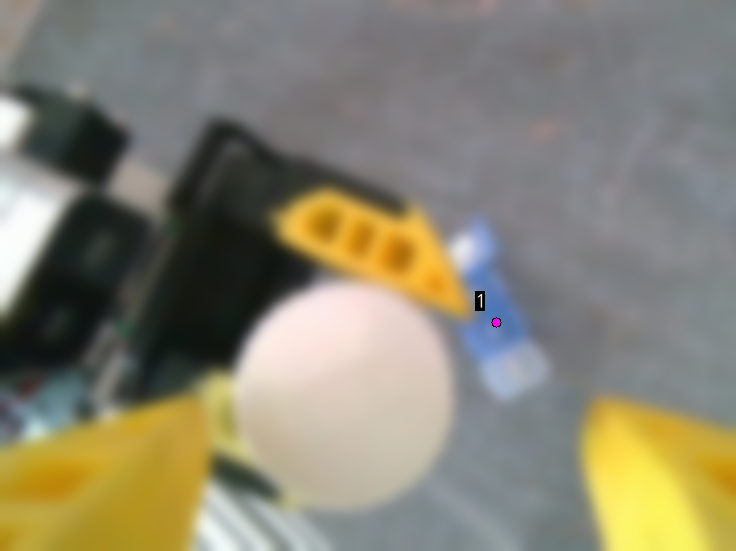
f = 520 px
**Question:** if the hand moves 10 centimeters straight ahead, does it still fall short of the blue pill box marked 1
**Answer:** Yep

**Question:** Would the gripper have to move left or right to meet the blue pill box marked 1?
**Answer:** Right

